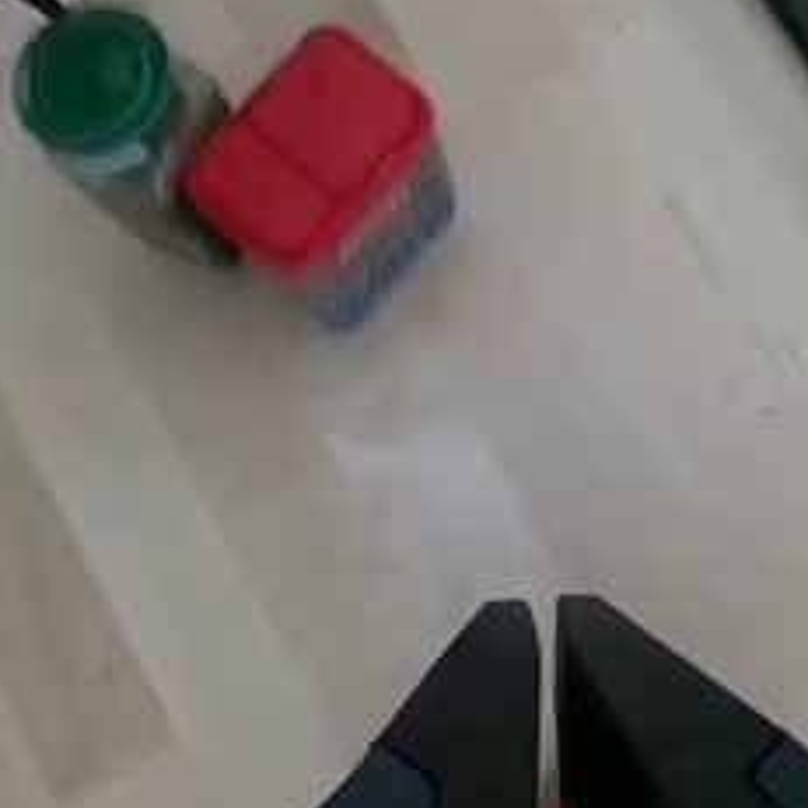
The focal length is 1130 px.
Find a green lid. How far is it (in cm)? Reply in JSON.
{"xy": [96, 57], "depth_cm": 29.8}
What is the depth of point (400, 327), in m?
0.39
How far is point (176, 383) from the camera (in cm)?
39.7
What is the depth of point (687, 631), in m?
0.37
